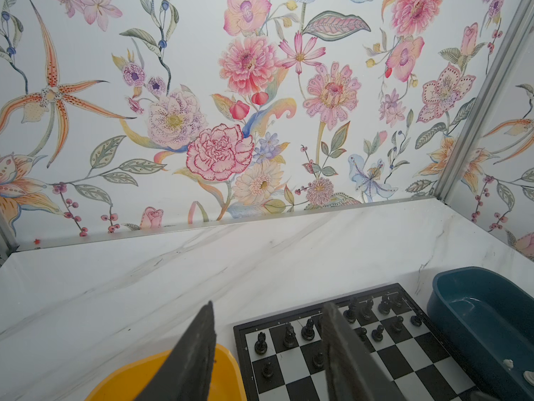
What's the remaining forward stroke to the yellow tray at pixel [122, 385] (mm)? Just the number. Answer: 83
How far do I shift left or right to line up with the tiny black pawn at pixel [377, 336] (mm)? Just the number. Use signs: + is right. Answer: 166
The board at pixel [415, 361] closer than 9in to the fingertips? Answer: no
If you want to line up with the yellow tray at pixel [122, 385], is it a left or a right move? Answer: left
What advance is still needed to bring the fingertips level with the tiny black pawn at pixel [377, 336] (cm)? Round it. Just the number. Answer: 16
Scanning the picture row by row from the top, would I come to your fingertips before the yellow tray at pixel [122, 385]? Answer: yes
